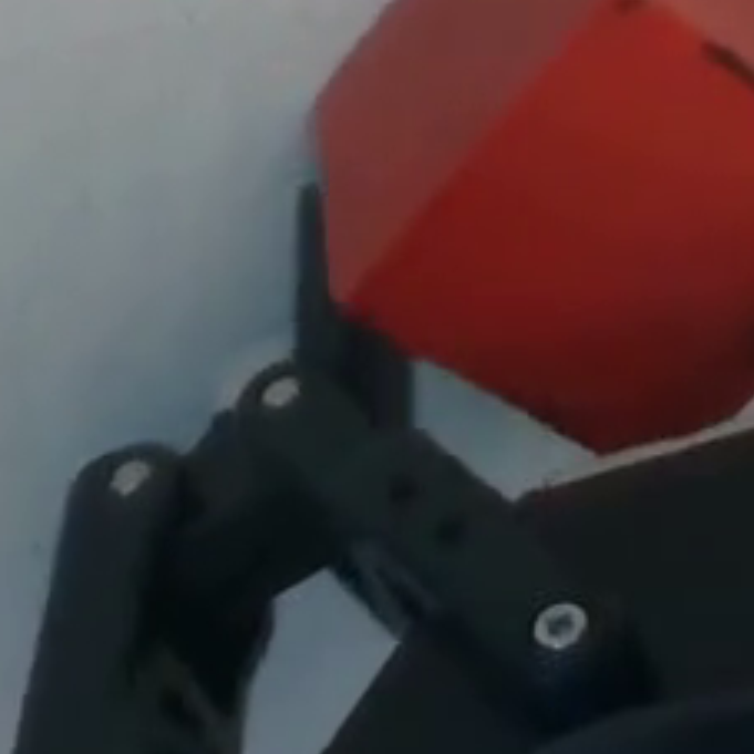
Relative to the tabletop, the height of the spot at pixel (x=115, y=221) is 0.000 meters.
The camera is 0.232 meters above the tabletop.
